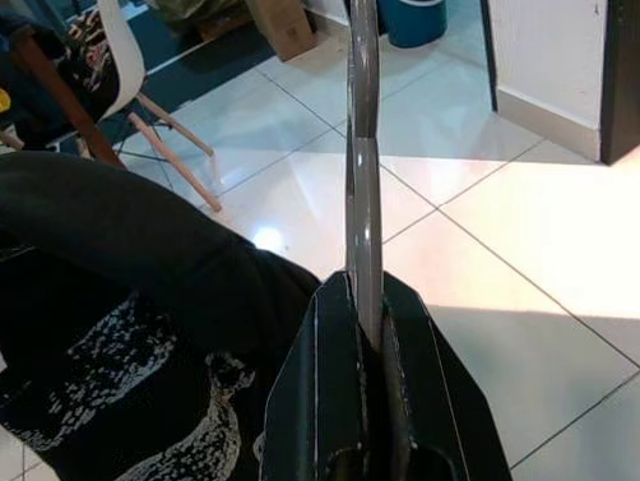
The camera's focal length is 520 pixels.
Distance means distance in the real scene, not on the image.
The estimated distance from pixel (529, 280) to pixel (50, 416) is 0.941 m.
Relative to the camera, pixel (529, 280) sits at a depth of 1.074 m.
The camera sees pixel (505, 0) at a depth of 1.226 m.
